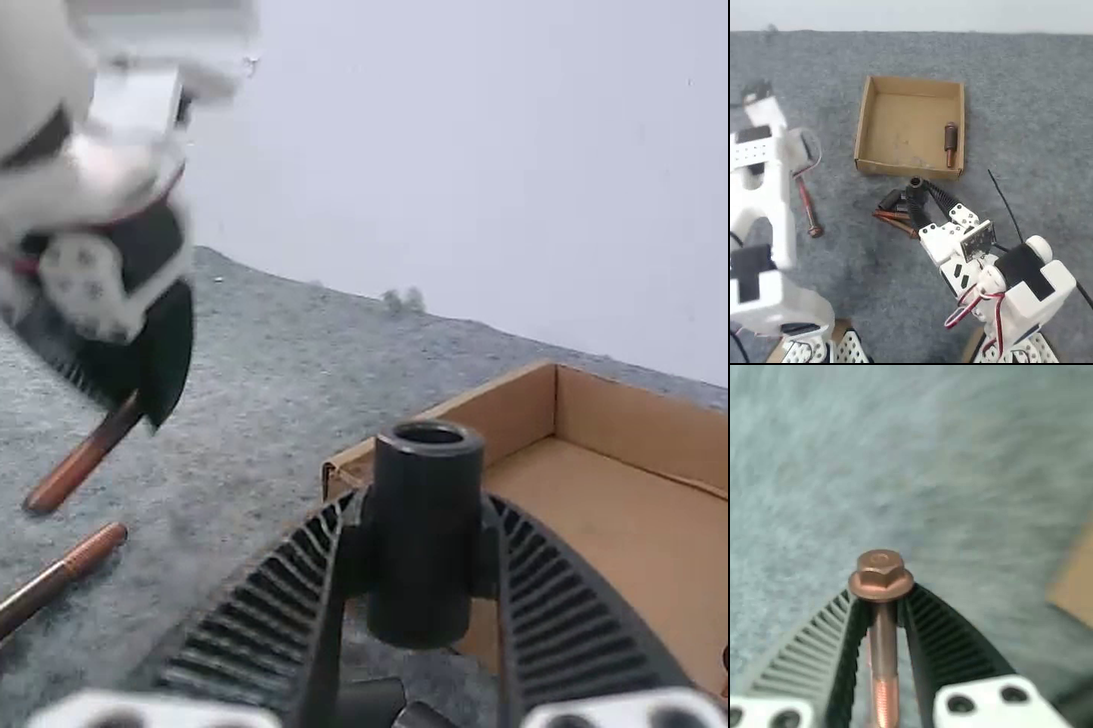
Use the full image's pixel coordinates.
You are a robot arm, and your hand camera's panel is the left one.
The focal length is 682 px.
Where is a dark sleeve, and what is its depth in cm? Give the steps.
Pixel: (424, 569)
Edge pixels: (419, 419), (419, 648)
Size in the image = 648 - 419 = 229 px
Real size ≈ 3.8 cm
Depth = focal length × real size / size in the image = 682 × 3.8 / 229 = 11.3 cm
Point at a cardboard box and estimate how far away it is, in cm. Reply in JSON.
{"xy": [695, 440], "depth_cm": 30.7}
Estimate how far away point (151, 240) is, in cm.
19.6
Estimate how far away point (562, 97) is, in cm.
42.9
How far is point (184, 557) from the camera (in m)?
0.258
